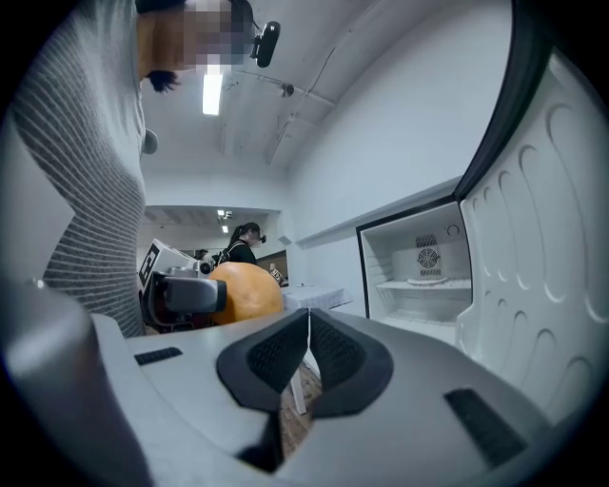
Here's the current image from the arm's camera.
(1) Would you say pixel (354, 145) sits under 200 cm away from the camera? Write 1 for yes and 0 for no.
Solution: 1
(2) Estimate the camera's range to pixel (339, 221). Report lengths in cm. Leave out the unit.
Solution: 165.8
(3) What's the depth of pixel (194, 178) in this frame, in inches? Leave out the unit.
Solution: 87.8
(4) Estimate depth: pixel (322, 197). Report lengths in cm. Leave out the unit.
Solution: 194.7
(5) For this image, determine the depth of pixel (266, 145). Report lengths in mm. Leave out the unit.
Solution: 2579
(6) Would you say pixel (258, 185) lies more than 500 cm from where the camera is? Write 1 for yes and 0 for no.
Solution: 0
